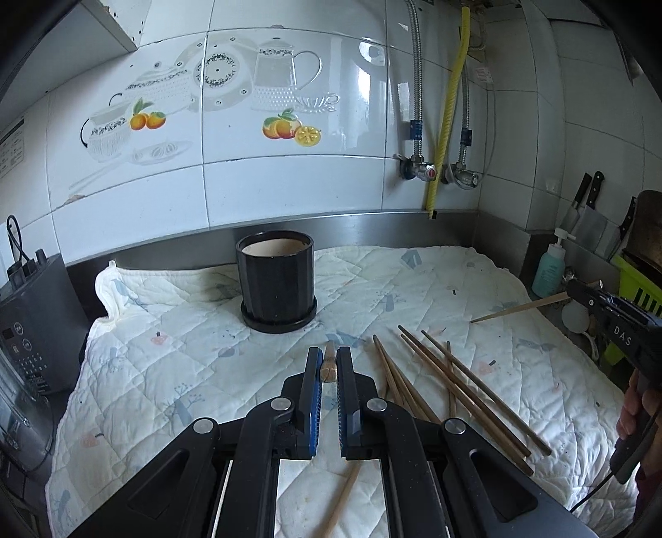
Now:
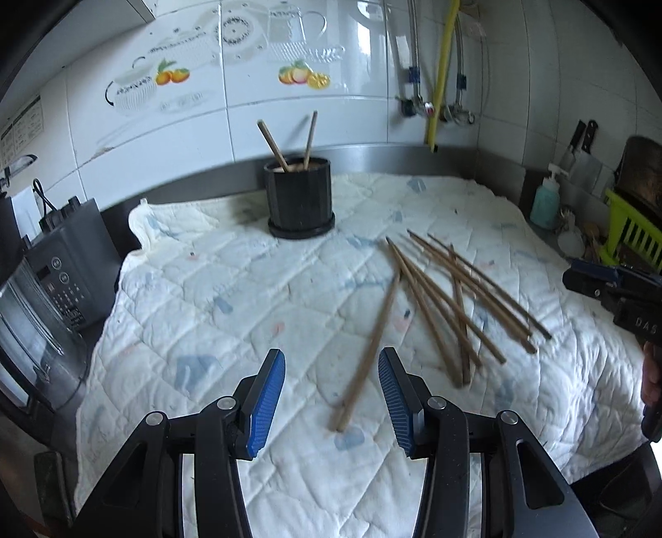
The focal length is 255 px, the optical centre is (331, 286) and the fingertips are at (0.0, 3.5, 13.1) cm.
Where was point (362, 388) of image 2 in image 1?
[330, 534]
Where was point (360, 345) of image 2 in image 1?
[331, 485]
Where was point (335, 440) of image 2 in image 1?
out of view
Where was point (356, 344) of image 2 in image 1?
[326, 483]
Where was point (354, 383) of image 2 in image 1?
[321, 529]
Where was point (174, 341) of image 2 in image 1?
[133, 446]
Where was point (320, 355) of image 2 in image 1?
[286, 492]
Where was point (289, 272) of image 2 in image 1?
[257, 379]
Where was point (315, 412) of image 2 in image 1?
out of view
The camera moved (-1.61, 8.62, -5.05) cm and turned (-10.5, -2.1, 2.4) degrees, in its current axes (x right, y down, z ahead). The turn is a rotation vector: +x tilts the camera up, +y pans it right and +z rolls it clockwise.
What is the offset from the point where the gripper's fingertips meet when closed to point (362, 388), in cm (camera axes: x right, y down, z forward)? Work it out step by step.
Match in image 1: (330, 534)
Lens distortion: too large to triangulate
Depth ≈ 22.6 cm
Right of the camera ≈ 2.9 cm
Down from the camera ≈ 9.6 cm
Offset = (right, down, depth) − fingertips = (2.9, 9.6, 22.6) − (0.0, 3.5, 13.1) = (2.9, 6.1, 9.5) cm
Is that point where the fingertips would close? no
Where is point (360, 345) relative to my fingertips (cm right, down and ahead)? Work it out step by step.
Match in image 1: (331, 485)
Lens distortion: too large to triangulate
Depth ≈ 26.7 cm
Right of the camera = (x − centre x) × depth / focal length = (360 − 331) × 26.7 / 255 = 3.0 cm
Down from the camera = (y − centre y) × depth / focal length = (345 − 286) × 26.7 / 255 = 6.2 cm
Offset = (right, down, depth) − fingertips = (3.0, 6.2, 26.7) − (0.0, 3.5, 13.1) = (3.0, 2.7, 13.6) cm
Is that point where the fingertips would close? no
